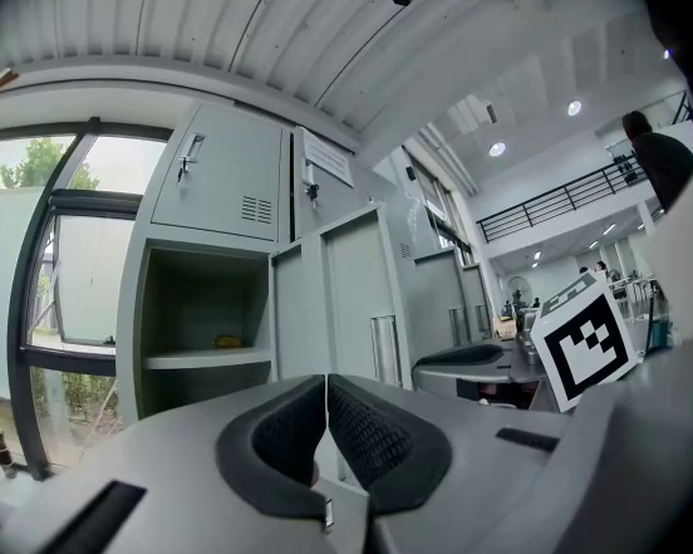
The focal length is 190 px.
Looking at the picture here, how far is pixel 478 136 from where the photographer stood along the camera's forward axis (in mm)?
4046

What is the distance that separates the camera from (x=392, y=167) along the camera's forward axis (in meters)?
2.235

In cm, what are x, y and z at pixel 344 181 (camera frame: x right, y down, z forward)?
(-0.2, -32.8, 61.7)

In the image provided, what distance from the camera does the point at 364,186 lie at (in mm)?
712

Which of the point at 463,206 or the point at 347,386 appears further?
the point at 463,206

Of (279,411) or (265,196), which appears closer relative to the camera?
(279,411)

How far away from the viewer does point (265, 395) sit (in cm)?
7.6

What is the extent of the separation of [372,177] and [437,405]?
0.861 metres

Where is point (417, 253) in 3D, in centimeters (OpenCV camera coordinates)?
(32.0, -10.8, 84.0)

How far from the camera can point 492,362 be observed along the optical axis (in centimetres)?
14.2

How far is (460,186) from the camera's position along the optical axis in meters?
5.788

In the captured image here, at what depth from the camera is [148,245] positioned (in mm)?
236

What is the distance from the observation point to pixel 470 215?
568.5 cm

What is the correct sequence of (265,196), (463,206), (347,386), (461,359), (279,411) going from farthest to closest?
(463,206) → (265,196) → (461,359) → (347,386) → (279,411)

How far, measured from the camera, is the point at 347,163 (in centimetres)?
67.8

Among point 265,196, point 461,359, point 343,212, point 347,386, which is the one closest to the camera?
point 347,386

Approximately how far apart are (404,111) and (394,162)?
1.121m

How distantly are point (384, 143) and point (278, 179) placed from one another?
5.054ft

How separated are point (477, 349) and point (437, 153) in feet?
19.749

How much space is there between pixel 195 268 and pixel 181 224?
0.529 ft

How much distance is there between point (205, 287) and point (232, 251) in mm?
342

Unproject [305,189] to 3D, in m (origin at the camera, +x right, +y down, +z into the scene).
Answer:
(-0.102, -0.229, 0.461)
